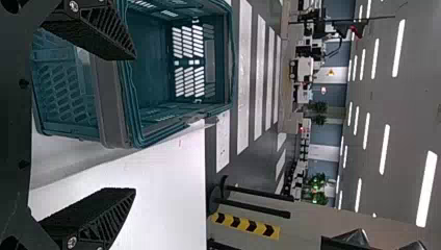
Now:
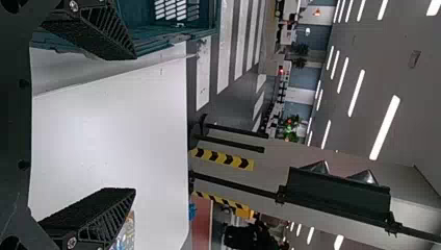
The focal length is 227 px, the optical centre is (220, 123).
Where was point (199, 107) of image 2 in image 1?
[219, 169]
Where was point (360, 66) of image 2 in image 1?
[383, 121]
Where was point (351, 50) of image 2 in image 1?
[370, 106]
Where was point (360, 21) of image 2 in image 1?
[375, 79]
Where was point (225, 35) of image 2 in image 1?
[243, 99]
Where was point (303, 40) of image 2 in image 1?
[320, 98]
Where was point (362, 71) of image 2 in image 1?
[387, 126]
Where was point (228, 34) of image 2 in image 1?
[246, 97]
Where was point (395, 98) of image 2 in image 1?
[431, 154]
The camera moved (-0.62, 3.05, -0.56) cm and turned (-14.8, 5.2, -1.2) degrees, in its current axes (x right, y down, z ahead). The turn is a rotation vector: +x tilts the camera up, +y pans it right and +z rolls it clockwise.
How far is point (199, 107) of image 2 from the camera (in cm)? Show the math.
Same point in image 1: (219, 169)
Lens distortion: small
With the camera's turn undone = (219, 169) rotated by (14.8, -5.2, 1.2) degrees = (198, 110)
Shift in y = 110 - 107 = 3 px, too small to triangulate
Depth by eye ≈ 287.5 cm
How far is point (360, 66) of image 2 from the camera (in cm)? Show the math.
Same point in image 1: (383, 121)
Lens distortion: small
With the camera's turn undone = (383, 121) rotated by (14.8, -5.2, 1.2) degrees = (359, 66)
Shift in x = 359 - 360 = -1 px, too small to triangulate
Depth by eye ≈ 601.9 cm
